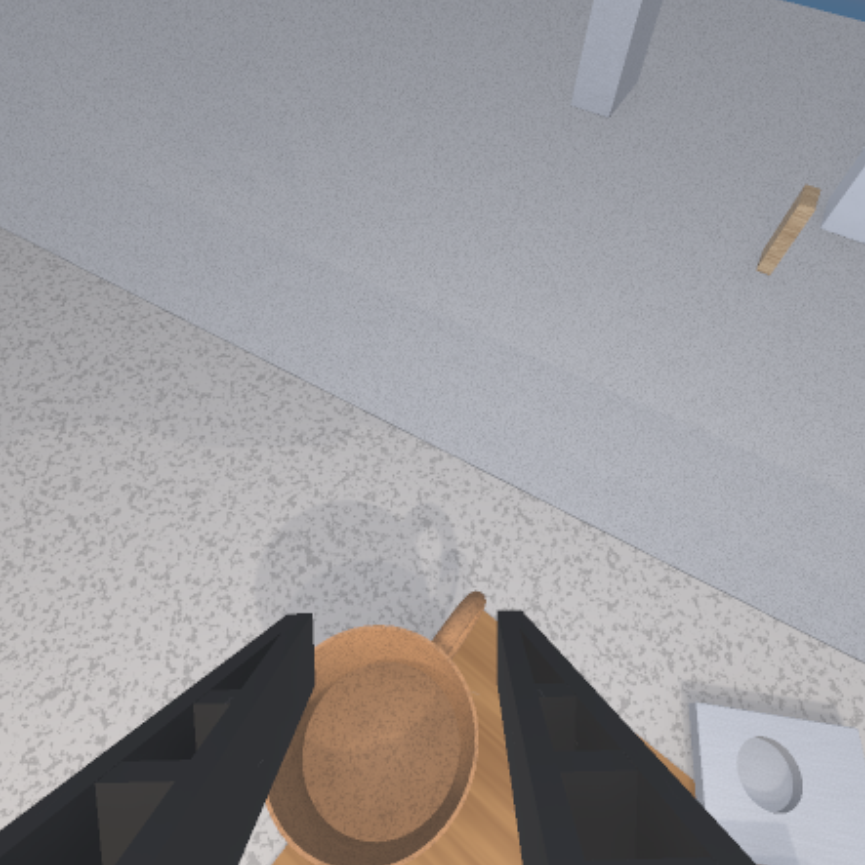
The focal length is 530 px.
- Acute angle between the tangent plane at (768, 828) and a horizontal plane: 0°
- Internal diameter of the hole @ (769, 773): 0.03 m
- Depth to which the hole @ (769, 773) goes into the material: 0.01 m
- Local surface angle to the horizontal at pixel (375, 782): 0°
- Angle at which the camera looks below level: 57°
